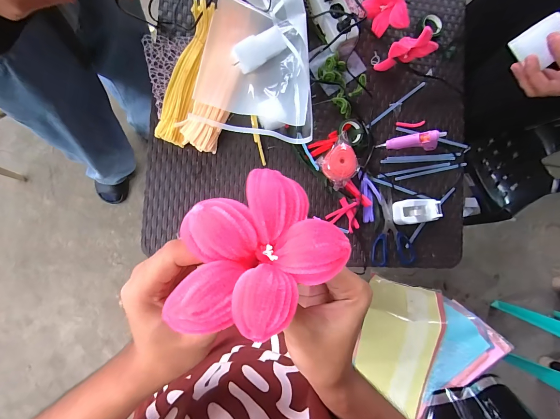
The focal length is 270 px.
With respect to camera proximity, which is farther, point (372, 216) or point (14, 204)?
point (14, 204)

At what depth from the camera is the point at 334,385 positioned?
0.21 meters

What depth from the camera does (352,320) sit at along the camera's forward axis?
0.20m

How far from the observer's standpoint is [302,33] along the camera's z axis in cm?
57.1

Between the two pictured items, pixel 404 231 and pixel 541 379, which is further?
pixel 541 379

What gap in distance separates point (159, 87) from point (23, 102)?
0.23m

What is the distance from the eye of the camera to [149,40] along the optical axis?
1.832 ft

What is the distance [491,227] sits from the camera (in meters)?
1.52

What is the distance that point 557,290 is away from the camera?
59.84 inches

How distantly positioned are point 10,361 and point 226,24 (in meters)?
1.56

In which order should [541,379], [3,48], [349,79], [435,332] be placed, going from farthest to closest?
[541,379]
[435,332]
[349,79]
[3,48]

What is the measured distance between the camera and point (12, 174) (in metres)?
1.15

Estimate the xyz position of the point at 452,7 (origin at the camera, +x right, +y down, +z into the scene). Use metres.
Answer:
(0.441, -0.514, 0.697)

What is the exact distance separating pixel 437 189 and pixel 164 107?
0.65m

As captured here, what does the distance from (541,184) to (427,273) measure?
0.59m

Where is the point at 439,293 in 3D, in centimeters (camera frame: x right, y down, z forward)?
(61.9, 32.6, 106.2)

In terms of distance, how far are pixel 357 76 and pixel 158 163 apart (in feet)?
1.59

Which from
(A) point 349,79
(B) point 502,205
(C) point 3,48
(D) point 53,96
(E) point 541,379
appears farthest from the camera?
(E) point 541,379

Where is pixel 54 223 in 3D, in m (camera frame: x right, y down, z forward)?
(-0.982, 0.060, 1.189)

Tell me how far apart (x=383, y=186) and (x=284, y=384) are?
48.0 cm

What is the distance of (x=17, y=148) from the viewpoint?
119.3 cm

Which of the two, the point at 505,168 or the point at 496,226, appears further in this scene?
the point at 496,226

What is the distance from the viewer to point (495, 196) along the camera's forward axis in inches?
41.91
